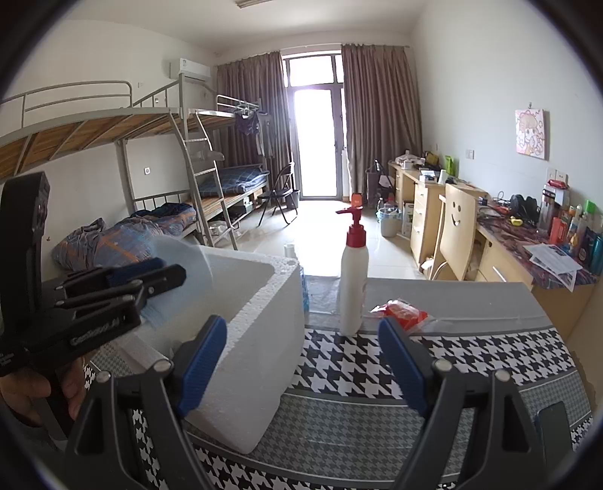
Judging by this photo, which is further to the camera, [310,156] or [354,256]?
[310,156]

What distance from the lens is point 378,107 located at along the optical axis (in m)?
2.864

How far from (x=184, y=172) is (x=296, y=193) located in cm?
173.3

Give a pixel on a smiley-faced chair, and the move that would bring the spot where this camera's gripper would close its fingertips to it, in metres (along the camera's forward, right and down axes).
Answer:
(458, 222), offset (0.798, 0.754, -0.201)

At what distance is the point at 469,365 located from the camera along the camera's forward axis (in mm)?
254

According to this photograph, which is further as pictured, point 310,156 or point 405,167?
point 310,156

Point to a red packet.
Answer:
[401,313]

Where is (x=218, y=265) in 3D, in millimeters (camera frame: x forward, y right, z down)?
(274, -104, 11)

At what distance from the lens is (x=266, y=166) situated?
3476mm

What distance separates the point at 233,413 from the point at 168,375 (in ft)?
0.382

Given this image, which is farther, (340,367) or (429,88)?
(429,88)

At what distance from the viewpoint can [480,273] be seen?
767mm

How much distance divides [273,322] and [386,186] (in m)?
3.029

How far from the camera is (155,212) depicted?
5.802 ft

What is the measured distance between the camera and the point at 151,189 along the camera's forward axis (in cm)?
233.0

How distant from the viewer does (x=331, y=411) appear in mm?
236

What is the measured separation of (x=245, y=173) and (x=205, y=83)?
1.818 metres

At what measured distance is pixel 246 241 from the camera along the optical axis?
2591 mm

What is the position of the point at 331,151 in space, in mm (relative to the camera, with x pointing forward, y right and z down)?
(3495, 483, -1730)
